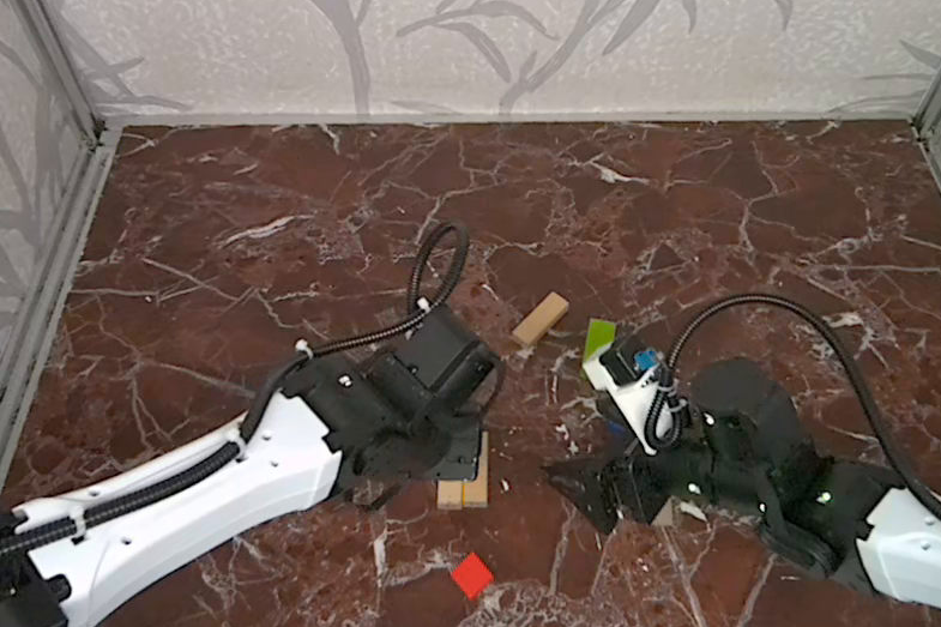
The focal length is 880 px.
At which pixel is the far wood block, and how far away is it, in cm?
(543, 313), 102.8 cm
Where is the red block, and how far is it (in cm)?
(472, 574), 84.7 cm
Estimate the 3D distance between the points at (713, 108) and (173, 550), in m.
1.003
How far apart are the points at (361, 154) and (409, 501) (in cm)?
49.4
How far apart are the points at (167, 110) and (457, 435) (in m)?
0.762
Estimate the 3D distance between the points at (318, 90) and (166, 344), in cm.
41.7
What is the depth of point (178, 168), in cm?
119.2
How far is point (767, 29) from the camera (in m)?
1.183
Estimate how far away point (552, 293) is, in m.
1.044
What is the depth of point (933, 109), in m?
1.245
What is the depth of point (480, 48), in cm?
119.9
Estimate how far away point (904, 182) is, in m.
1.183
